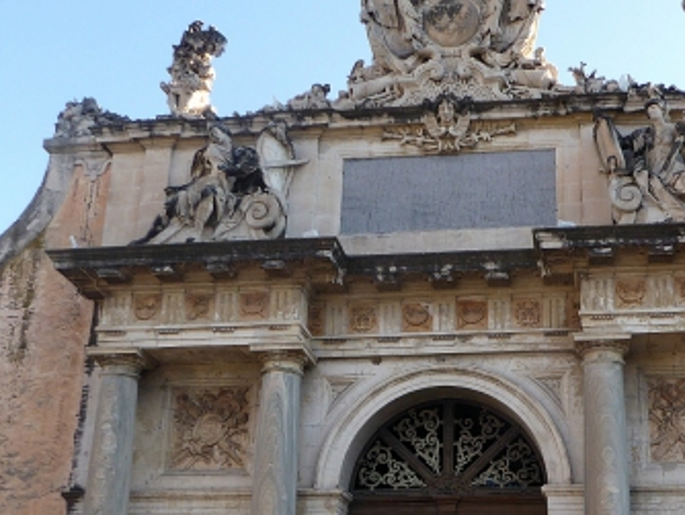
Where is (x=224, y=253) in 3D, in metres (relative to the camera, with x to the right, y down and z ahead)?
(-1.32, -0.03, 12.38)

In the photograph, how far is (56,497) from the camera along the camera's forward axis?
12.9 meters

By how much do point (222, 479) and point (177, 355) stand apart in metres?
1.55

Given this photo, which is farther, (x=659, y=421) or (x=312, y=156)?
(x=312, y=156)

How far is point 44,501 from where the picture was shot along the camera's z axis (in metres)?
12.9

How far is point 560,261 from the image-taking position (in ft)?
38.5

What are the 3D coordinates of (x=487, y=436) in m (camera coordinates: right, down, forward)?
(1.72, 2.13, 12.51)

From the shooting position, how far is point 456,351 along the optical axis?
1225cm

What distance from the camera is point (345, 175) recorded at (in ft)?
45.0

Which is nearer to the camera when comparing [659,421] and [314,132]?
[659,421]

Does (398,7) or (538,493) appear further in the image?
(398,7)

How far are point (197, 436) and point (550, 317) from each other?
4450mm

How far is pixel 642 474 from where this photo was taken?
11.4 meters

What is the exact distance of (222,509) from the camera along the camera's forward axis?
12.3 meters

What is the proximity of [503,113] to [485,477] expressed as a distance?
14.8 ft

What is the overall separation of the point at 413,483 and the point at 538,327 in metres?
2.38

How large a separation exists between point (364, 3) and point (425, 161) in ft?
8.86

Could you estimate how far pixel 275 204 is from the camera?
13044 mm

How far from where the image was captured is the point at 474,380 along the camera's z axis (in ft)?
39.8

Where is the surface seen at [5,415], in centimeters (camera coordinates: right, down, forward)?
(-414, 197, 1351)

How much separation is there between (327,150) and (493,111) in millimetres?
2169
